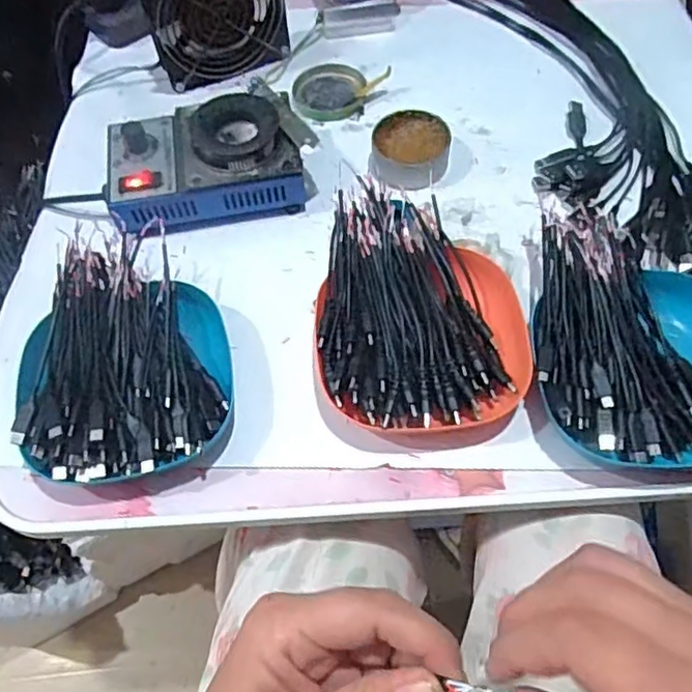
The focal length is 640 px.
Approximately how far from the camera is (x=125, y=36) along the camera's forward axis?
617 millimetres

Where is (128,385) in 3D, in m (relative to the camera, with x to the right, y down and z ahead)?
(-0.139, 0.026, 0.411)

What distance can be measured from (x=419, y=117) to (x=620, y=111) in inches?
6.80

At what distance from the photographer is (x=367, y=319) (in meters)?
0.413

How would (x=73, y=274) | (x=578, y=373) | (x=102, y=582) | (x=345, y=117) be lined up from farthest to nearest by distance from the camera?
1. (x=102, y=582)
2. (x=345, y=117)
3. (x=73, y=274)
4. (x=578, y=373)

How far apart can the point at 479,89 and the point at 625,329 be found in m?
0.285

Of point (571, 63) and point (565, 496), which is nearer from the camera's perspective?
point (565, 496)

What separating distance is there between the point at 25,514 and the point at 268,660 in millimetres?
247

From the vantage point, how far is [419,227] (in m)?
0.457

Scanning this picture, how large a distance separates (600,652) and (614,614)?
0.044 ft

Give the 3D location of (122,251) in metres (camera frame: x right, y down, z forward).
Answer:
(-0.157, -0.067, 0.451)

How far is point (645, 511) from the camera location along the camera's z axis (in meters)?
0.710

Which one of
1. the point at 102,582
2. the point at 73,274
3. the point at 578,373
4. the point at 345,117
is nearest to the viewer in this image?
the point at 578,373

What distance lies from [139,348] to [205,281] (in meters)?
0.087

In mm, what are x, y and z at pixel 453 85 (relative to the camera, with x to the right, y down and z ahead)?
(98, -239, 587)

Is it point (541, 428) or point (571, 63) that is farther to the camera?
point (571, 63)

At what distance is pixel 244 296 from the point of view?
484 millimetres

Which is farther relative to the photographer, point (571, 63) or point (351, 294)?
point (571, 63)

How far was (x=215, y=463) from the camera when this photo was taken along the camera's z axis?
413mm

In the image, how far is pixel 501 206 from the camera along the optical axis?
0.512 metres

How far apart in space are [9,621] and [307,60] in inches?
27.39

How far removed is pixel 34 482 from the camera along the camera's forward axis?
412 mm

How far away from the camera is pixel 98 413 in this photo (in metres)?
0.390
